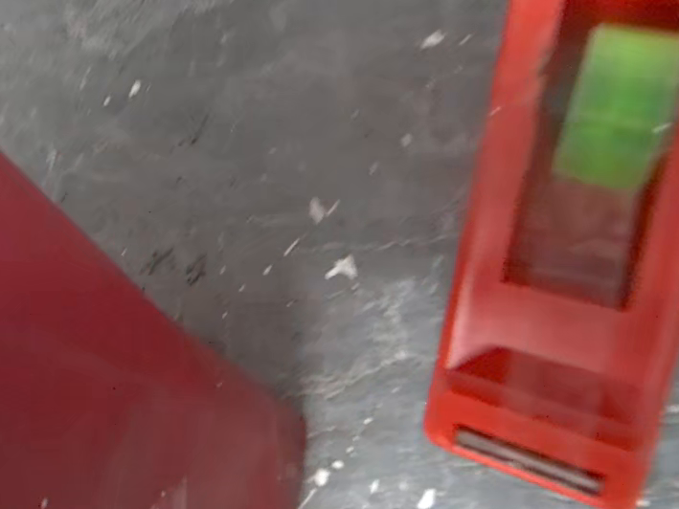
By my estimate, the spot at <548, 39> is seven inches from the camera.
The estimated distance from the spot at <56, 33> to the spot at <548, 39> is ten inches.
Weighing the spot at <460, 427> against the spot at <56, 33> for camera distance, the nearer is the spot at <460, 427>.
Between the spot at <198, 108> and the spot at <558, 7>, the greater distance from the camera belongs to the spot at <198, 108>.
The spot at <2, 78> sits thirteen inches from the camera.
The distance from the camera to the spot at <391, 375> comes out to ten inches.
